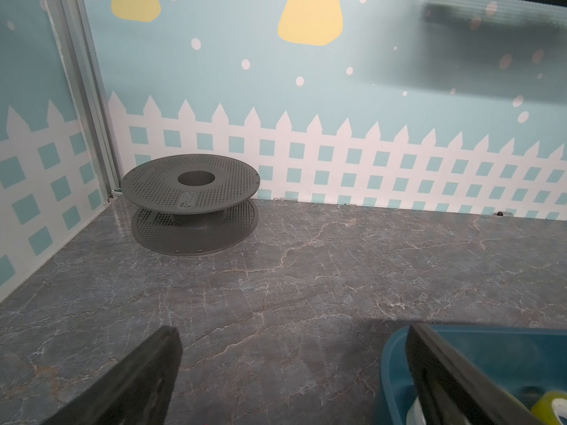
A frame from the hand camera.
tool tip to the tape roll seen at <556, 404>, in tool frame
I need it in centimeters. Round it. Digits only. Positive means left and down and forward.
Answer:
(-23, +15, +5)
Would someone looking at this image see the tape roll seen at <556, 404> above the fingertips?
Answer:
no
